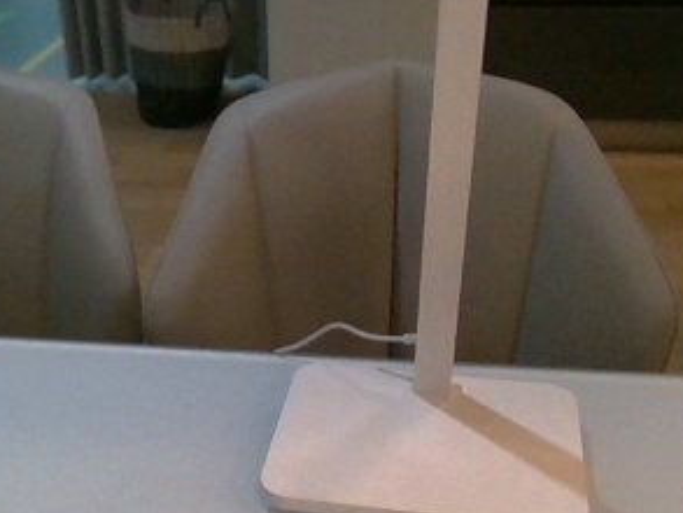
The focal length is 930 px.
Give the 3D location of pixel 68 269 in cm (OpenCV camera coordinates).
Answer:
(-27.7, 1.3, 93.0)

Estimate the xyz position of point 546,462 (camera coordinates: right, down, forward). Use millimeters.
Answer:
(137, 139, 624)

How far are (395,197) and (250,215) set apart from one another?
0.147 meters

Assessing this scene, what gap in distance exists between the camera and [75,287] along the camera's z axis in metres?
0.923

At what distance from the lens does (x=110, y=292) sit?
88.6cm

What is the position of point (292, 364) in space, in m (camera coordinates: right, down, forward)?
(-0.042, 0.093, 0.785)

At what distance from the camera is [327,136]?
88.7cm

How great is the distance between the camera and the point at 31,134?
3.090 ft

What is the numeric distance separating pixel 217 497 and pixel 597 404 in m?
0.304

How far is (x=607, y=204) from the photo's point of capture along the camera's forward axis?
2.855 ft

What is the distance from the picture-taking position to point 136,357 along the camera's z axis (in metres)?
0.794

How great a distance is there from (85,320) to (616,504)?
544 mm

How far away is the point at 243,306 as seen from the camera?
0.863 metres

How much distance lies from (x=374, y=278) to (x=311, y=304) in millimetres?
69

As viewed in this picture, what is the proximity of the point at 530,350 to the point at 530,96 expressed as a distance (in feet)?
0.781

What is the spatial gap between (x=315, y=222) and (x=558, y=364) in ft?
0.869

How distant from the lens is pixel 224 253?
0.844 m

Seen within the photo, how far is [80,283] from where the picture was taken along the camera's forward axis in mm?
916
